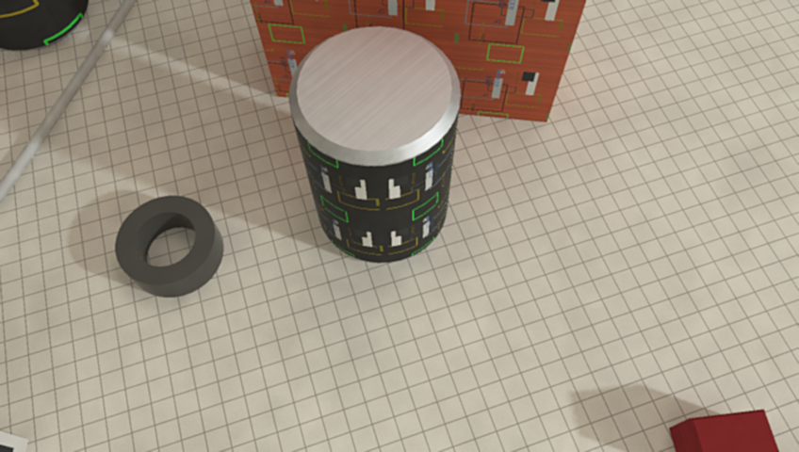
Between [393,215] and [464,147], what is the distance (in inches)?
4.18

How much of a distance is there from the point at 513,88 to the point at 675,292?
143 mm

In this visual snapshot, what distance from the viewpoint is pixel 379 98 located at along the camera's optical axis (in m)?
0.277

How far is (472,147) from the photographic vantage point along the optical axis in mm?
396

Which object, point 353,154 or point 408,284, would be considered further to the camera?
point 408,284

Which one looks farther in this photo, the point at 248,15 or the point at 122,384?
the point at 248,15

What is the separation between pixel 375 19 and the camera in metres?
0.342

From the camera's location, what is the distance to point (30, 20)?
409mm

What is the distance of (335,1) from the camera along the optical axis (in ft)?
1.097

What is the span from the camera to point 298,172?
1.277 ft

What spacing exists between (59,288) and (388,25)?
0.227 meters

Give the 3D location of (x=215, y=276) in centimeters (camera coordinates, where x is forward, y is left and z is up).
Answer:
(36.0, 10.1, -2.8)

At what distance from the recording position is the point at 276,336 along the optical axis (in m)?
0.345

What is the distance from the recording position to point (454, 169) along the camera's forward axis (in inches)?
15.31

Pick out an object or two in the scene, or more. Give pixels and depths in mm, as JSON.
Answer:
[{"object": "can", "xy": [377, 139], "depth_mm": 267}]

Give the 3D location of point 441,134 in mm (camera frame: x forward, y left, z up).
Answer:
(272, -17, 38)

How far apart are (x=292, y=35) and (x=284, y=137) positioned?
6.5 cm
